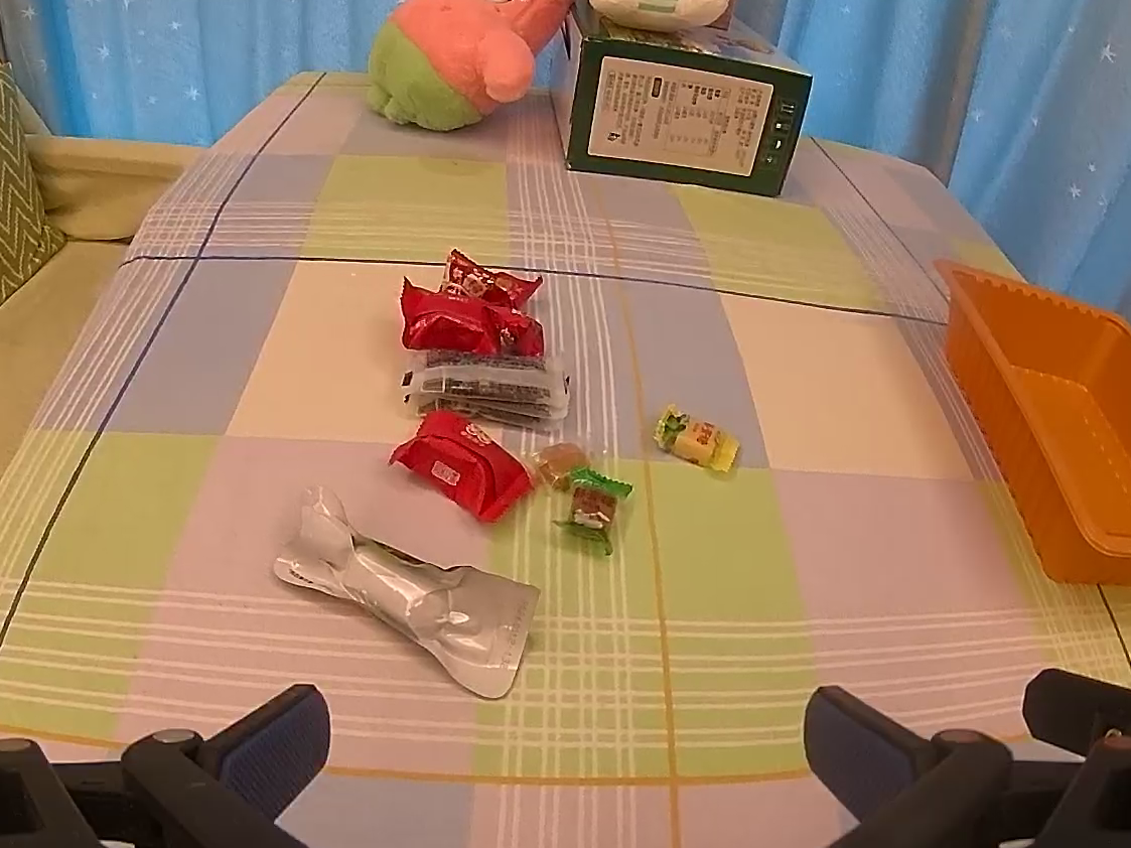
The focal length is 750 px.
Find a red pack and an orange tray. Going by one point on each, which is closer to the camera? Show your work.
Red pack: pixel (450, 452), depth ~ 35.2 cm
Orange tray: pixel (1122, 488), depth ~ 45.8 cm
Compare the depths: 35.2 < 45.8
Closer: red pack
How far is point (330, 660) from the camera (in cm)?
30.0
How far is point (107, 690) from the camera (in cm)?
26.9
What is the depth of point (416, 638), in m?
0.30
